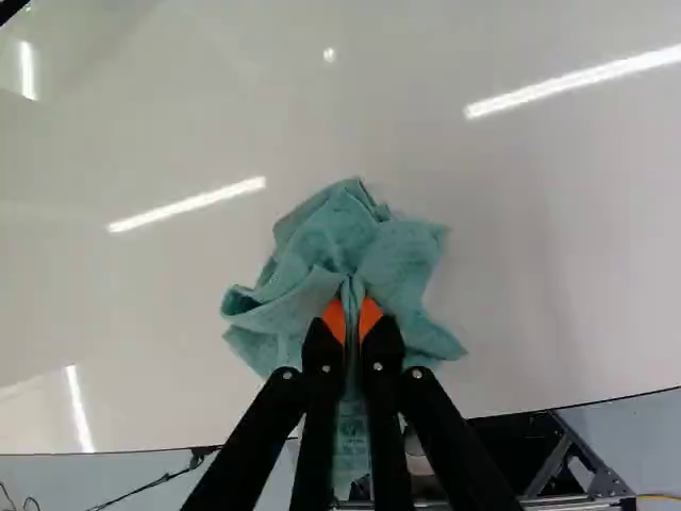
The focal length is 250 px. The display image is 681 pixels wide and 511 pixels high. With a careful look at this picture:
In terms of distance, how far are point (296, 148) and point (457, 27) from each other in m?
0.151

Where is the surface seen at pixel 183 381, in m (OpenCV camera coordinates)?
(-0.163, 0.115, 0.247)

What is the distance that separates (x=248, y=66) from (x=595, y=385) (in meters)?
0.374

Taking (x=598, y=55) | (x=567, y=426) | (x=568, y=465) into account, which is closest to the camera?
(x=598, y=55)

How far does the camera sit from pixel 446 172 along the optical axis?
7.50 inches

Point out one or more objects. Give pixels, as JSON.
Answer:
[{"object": "towel", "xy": [399, 261]}]

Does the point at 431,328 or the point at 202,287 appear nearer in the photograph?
the point at 431,328

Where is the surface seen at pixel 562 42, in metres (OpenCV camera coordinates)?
(0.149, -0.156, 0.170)

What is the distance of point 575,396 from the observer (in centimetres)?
17.7

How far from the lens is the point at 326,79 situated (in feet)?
0.683

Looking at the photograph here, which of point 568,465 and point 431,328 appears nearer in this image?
point 431,328

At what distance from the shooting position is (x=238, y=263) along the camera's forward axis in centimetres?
23.1

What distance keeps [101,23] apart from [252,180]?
0.854 ft

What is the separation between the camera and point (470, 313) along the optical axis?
7.49 inches

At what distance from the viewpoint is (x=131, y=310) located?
0.847 feet

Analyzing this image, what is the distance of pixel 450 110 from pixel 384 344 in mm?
176

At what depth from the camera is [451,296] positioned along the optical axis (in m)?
0.193

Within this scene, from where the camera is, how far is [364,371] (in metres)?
0.130
